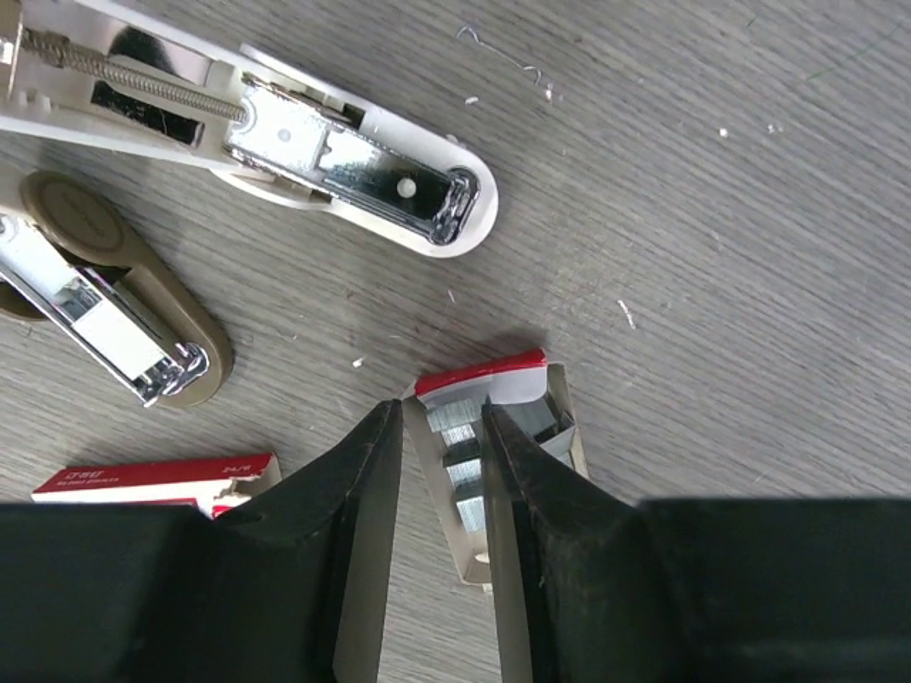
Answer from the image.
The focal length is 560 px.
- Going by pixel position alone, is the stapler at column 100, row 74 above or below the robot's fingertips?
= above
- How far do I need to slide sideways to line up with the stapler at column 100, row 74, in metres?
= 0.057 to the left
